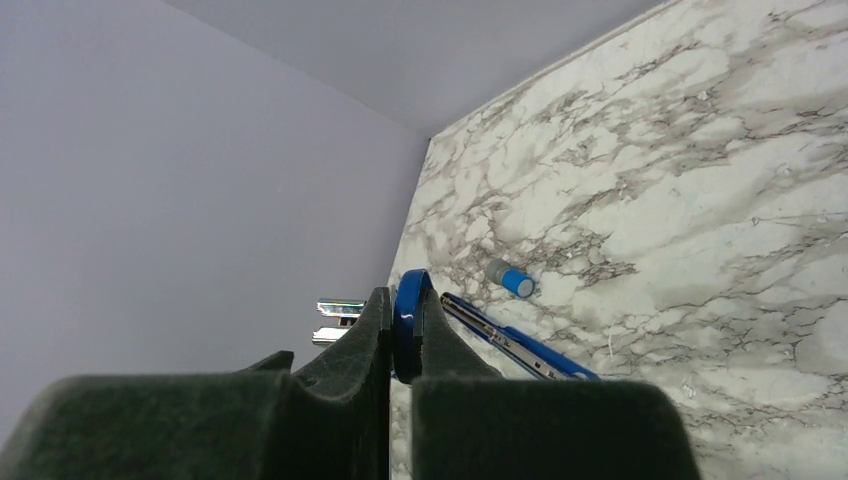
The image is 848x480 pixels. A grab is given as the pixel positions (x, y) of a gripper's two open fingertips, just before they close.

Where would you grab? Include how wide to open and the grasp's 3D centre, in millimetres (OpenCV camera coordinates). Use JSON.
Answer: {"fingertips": [[505, 297], [524, 264]], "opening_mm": 49, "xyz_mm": [111, 48, 545]}

